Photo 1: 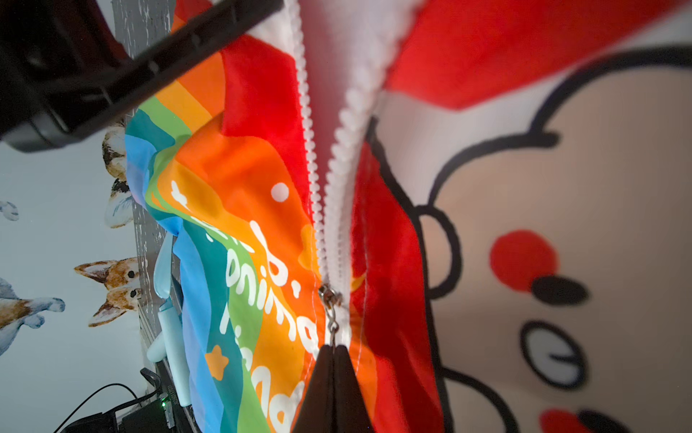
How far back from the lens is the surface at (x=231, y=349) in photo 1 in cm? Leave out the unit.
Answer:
17.8
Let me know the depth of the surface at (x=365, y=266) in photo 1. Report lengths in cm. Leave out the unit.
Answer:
9.5
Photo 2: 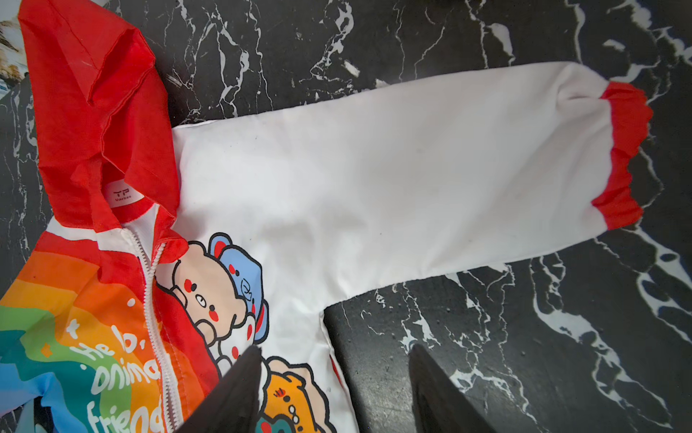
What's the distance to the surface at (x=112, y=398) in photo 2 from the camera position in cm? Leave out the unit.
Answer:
27.9
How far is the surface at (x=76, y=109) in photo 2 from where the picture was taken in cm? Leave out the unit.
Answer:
26.4
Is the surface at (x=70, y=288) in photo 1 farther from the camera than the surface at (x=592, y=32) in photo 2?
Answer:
yes
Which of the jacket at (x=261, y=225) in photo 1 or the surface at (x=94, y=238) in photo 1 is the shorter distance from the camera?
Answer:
jacket at (x=261, y=225) in photo 1
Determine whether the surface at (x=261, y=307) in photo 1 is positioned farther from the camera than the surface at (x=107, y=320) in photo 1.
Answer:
no
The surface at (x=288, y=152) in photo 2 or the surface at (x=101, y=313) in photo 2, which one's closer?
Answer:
surface at (x=288, y=152) in photo 2
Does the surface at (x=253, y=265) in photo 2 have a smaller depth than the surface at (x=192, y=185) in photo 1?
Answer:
no
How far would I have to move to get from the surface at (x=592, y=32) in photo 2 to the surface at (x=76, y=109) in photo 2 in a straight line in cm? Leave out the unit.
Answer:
46.6
